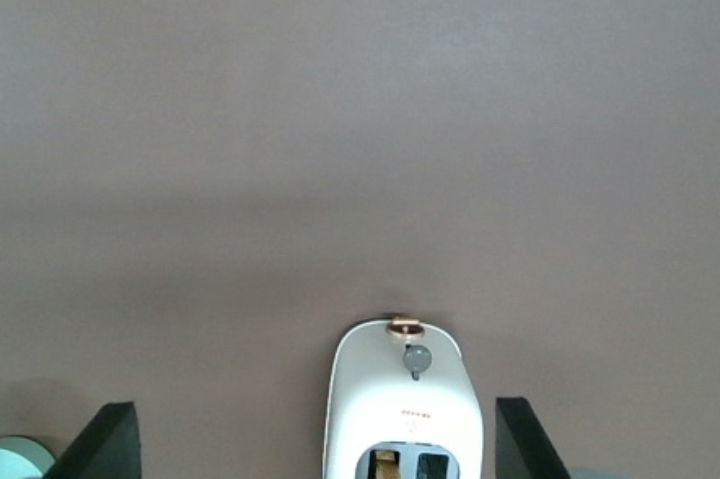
To land the fingertips on the toaster at [404, 443], translate the gripper 5.3 centimetres right, 20.4 centimetres down and 35.0 centimetres forward.
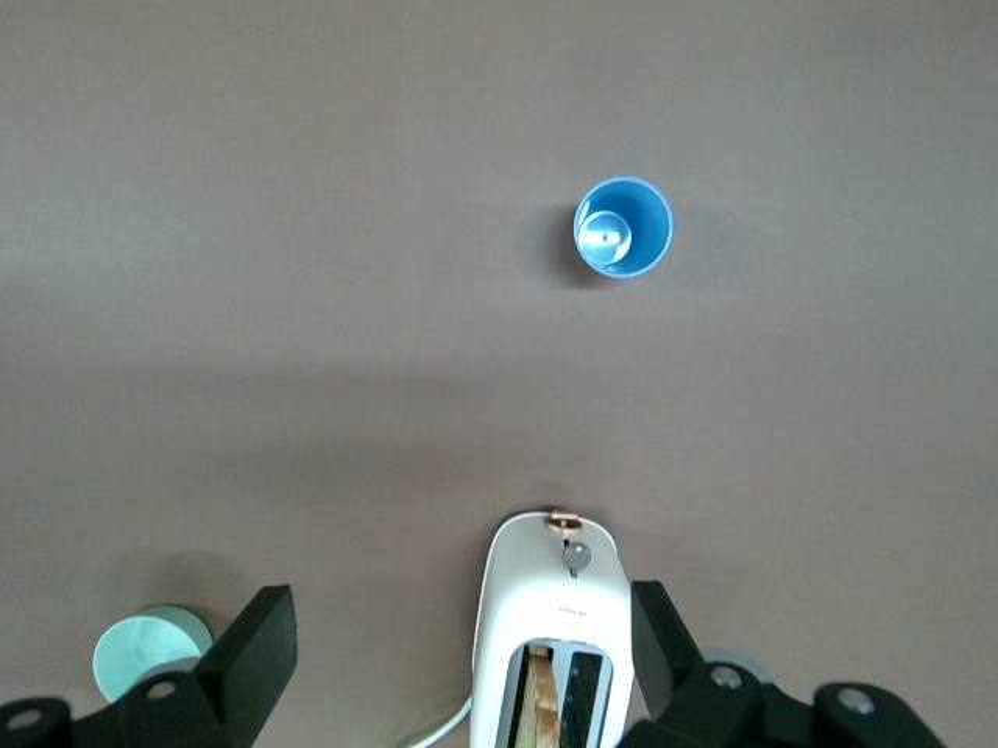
To land the fingertips on the toaster, translate the gripper 5.6 centimetres right, 18.4 centimetres down and 31.4 centimetres forward.
